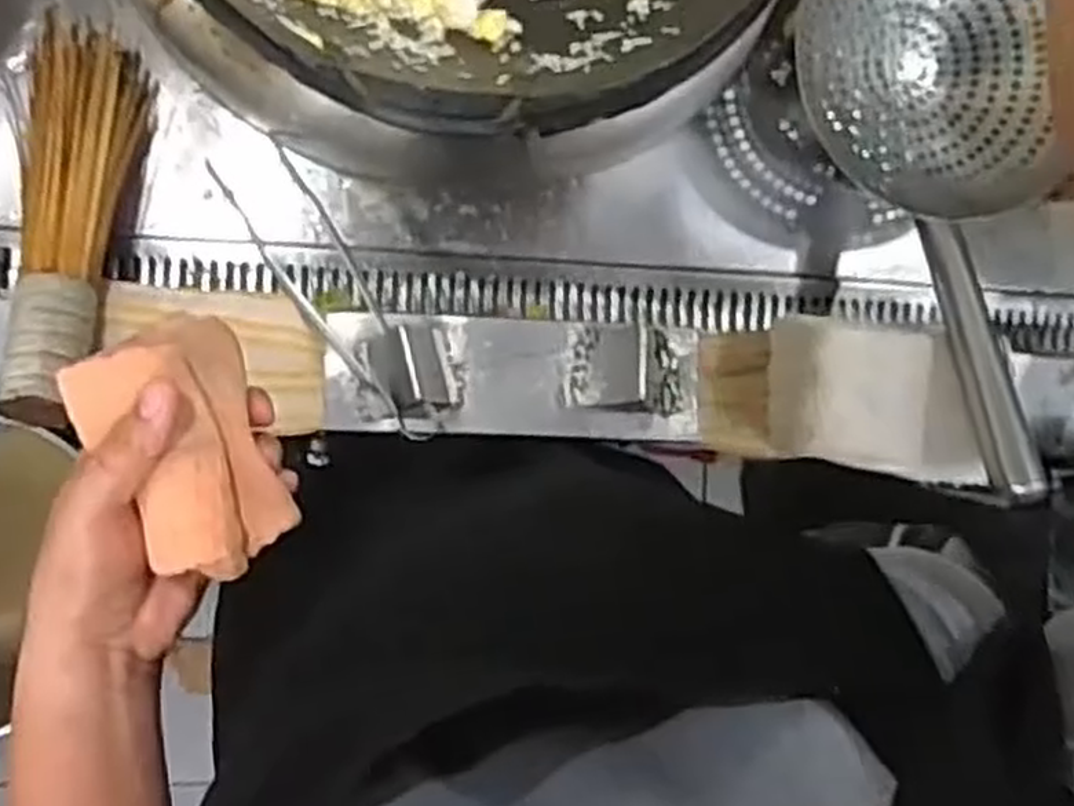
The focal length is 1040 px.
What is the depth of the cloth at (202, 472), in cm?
44.2
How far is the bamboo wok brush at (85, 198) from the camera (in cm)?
68.0
